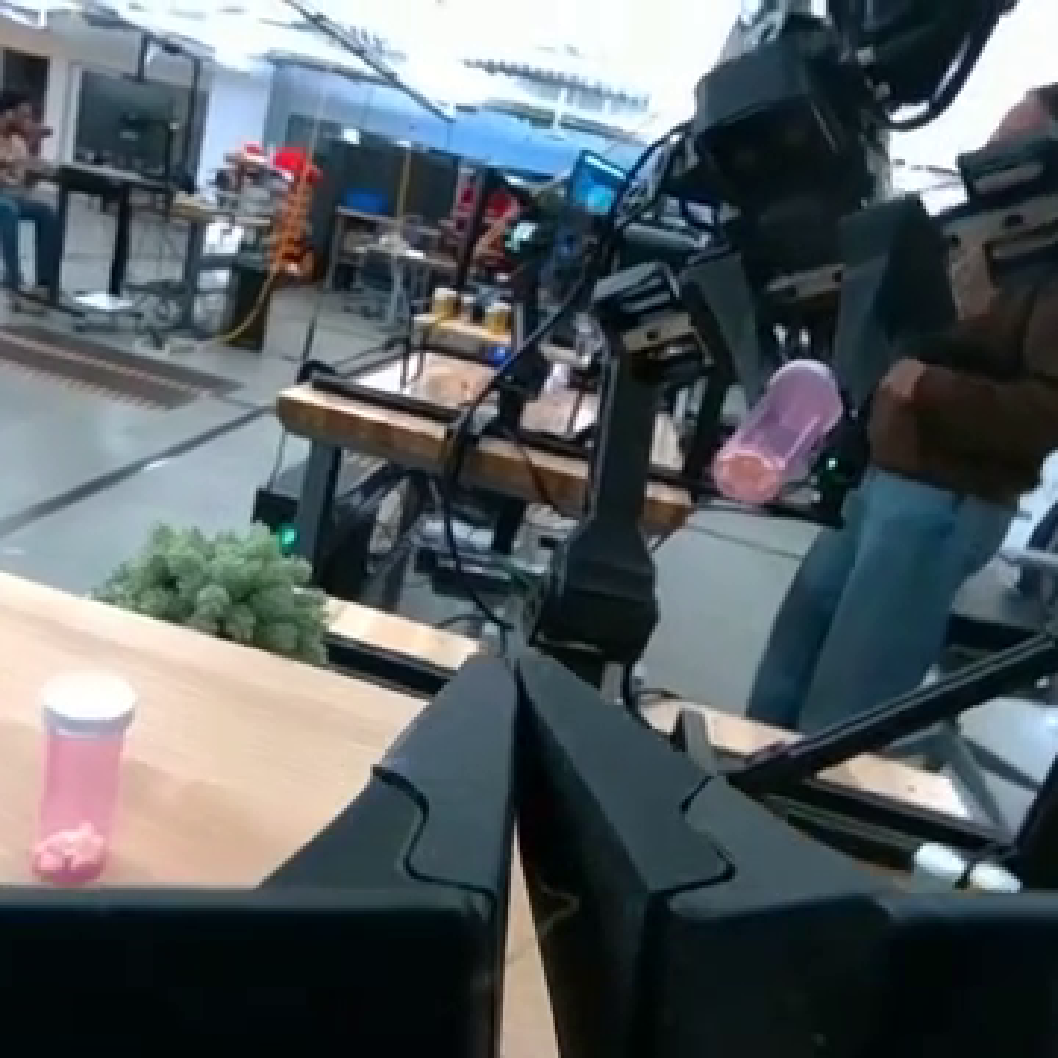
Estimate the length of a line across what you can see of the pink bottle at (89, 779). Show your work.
Physical span ≈ 2.1 cm
Endpoints: (46, 777), (120, 781)
Span in pixels = √((120 − 46)² + (781 − 777)²) = 74 px
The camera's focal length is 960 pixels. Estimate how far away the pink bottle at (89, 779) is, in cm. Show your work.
Depth = focal length × physical span ÷ span in pixels = 960 × 2.1 ÷ 74 = 27.2 cm
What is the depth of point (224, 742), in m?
0.38
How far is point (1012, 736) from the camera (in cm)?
273.1
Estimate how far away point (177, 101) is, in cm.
479.5
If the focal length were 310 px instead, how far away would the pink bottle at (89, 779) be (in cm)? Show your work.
Depth = focal length × physical span ÷ span in pixels = 310 × 2.1 ÷ 74 = 8.8 cm
